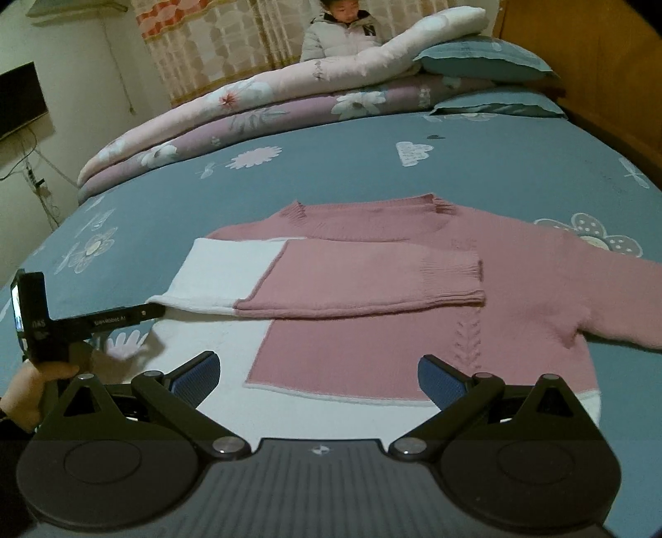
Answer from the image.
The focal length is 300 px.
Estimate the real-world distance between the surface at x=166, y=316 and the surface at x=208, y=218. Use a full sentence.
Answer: The straight-line distance between the surface at x=166, y=316 and the surface at x=208, y=218 is 0.244 m.
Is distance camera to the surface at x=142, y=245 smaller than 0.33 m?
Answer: no
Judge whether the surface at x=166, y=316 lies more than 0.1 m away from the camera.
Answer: yes
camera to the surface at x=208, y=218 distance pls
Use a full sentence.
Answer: From the lens, the surface at x=208, y=218 is about 0.517 m away.
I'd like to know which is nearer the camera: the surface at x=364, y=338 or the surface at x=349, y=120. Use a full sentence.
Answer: Measured from the camera, the closer of the surface at x=364, y=338 and the surface at x=349, y=120 is the surface at x=364, y=338.
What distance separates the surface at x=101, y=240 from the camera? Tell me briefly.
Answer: The surface at x=101, y=240 is at a depth of 0.623 m.
